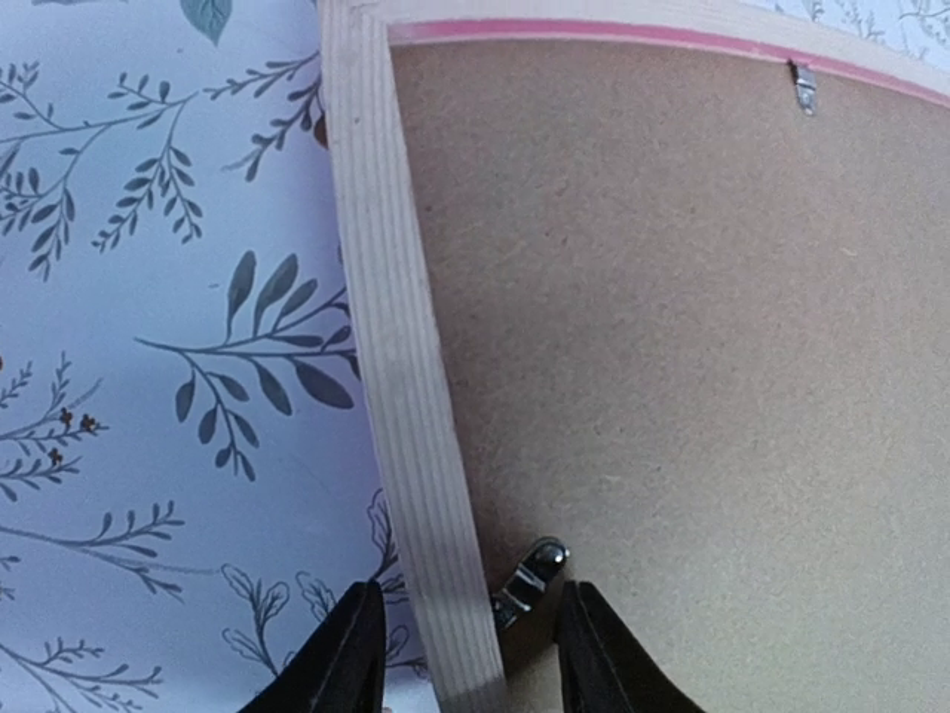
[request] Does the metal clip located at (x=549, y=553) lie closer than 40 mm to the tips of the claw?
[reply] yes
